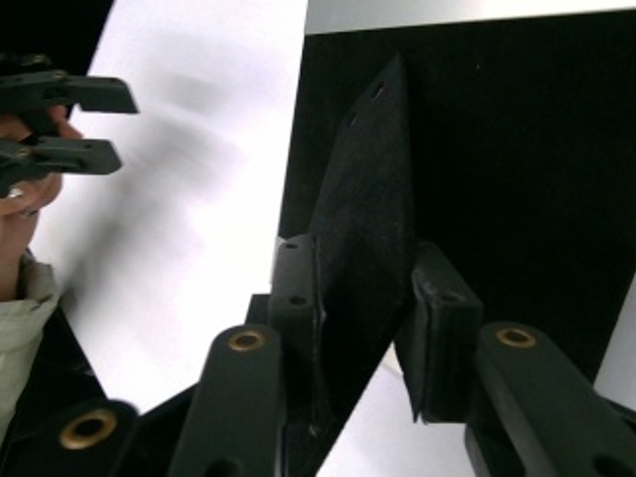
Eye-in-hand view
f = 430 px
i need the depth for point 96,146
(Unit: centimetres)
24.5 centimetres
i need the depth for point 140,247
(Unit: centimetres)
35.0 centimetres
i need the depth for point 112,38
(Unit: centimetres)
46.9 centimetres
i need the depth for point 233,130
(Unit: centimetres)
29.7 centimetres
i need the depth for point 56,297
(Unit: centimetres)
38.1 centimetres
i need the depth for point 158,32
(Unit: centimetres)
40.0 centimetres
